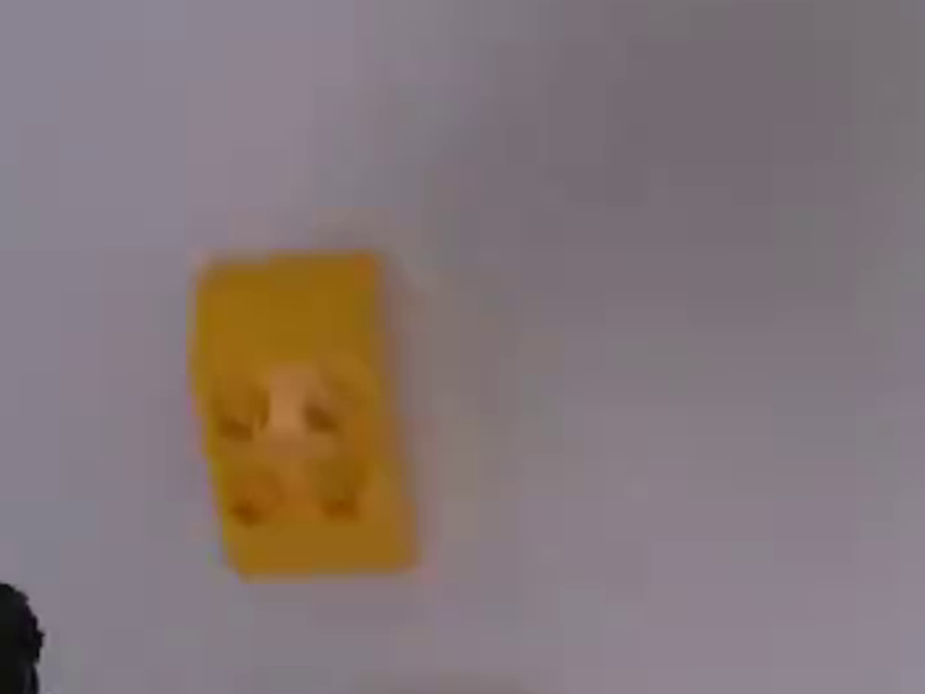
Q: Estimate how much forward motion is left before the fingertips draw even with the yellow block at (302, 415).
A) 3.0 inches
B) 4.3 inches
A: A
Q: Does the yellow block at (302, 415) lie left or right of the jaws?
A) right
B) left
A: B
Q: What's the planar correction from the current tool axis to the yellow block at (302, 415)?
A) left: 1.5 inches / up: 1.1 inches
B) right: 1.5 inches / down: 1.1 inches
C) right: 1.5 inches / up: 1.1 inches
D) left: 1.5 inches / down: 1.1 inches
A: D
